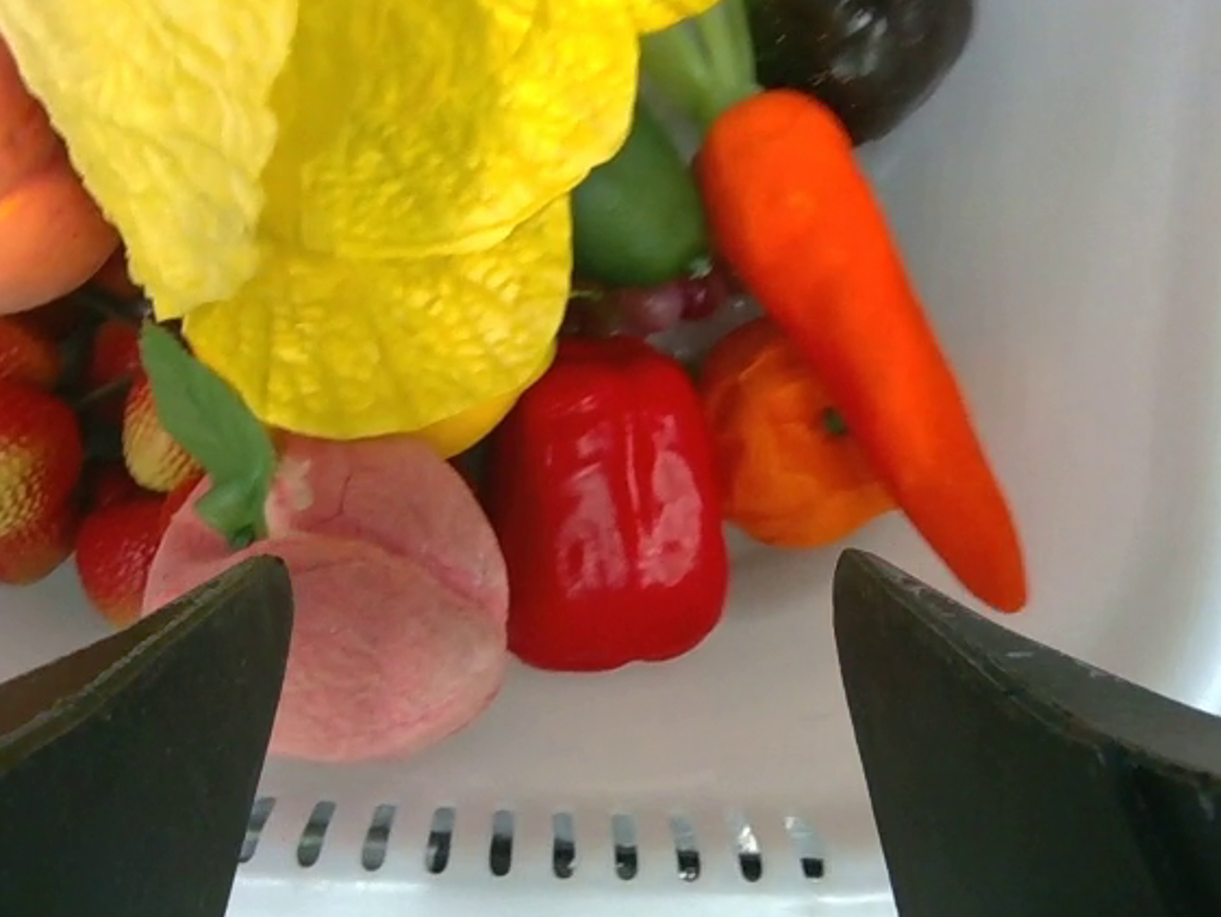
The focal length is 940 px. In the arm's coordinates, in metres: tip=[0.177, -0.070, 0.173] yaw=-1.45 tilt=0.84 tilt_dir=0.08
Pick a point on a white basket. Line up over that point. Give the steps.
White basket: at (1102, 174)
Where the gripper would land: (546, 522)
Error right in the image ≈ 0.127 m
Error up in the image ≈ 0.081 m
Image right, in the arm's axes = (cos(yaw), sin(yaw)) = (cos(-1.45), sin(-1.45)) = (0.121, -0.993)
Image up, in the arm's axes = (-sin(yaw), cos(yaw)) = (0.993, 0.121)
Move = error right × image right + error up × image up = 0.127 × (0.121, -0.993) + 0.081 × (0.993, 0.121) = (0.096, -0.116) m
New position = tip + move = (0.177, -0.070) + (0.096, -0.116) = (0.273, -0.186) m
Distance to move = √(0.096² + (-0.116)²) = 0.151 m
Lined up already (within 0.02 m)? 0.151 ≥ 0.02, so no
